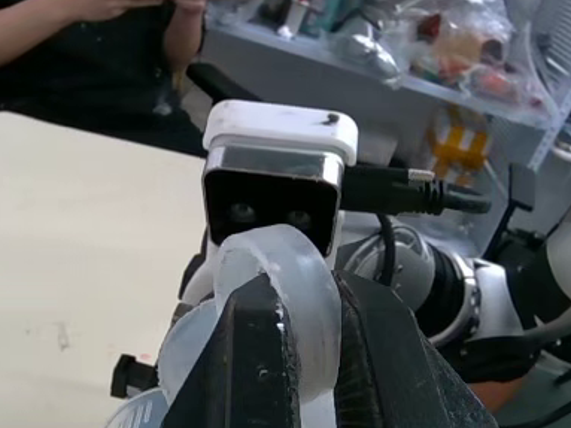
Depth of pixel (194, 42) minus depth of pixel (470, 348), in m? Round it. 0.71 m
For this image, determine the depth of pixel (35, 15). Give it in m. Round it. 0.86 m
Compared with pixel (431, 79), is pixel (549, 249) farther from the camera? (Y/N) N
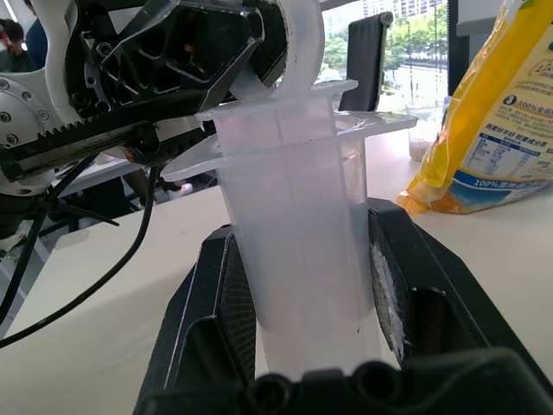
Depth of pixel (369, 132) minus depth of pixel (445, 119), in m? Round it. -0.27 m
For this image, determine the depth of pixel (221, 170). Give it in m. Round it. 0.08 m
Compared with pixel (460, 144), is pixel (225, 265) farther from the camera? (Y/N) N
